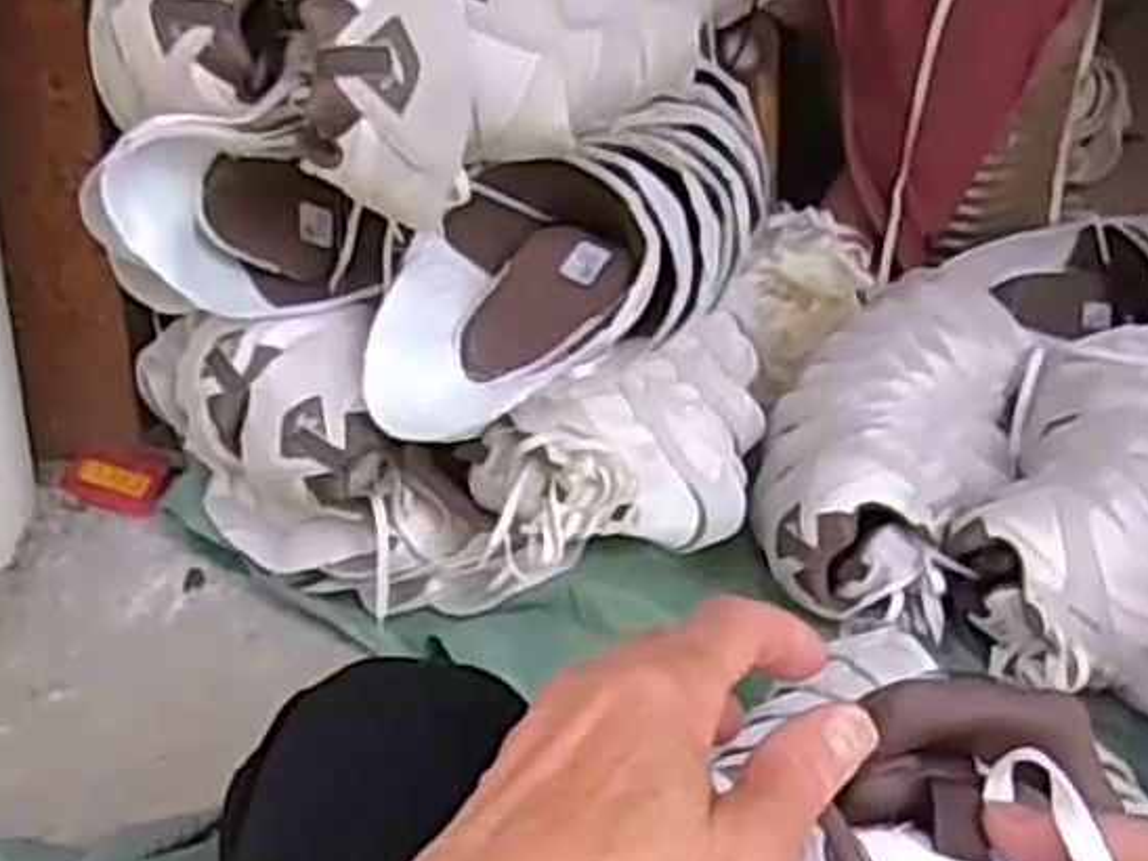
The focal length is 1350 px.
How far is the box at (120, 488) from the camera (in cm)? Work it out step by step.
Edges: (58, 476), (164, 491)
Actual size ≈ 9.2 cm
Apparent size = √((164 − 58)² + (491 − 476)²) = 107 px
Depth = focal length × actual size ÷ apparent size = 1350 × 9.2 ÷ 107 = 116.1 cm
